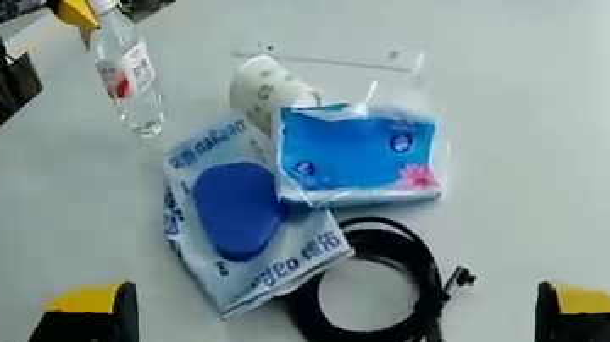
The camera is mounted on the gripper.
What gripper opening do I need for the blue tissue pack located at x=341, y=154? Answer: Maybe 8 cm.
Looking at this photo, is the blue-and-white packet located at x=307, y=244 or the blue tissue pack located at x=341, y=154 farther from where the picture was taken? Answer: Probably the blue tissue pack.
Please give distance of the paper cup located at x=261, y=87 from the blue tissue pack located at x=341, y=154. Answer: Straight line: 13 cm.
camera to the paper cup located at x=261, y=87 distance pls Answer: About 38 cm from the camera.
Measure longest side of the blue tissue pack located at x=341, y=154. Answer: I'd guess 14 cm.
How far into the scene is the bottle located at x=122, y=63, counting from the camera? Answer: Maybe 32 cm.
